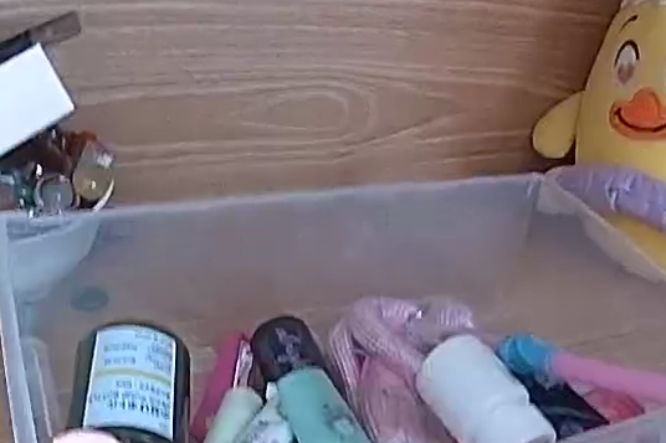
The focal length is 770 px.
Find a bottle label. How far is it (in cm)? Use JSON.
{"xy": [133, 366], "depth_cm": 24.5}
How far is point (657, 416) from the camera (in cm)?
21.1
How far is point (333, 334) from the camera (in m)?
0.327
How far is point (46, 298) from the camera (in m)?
0.296
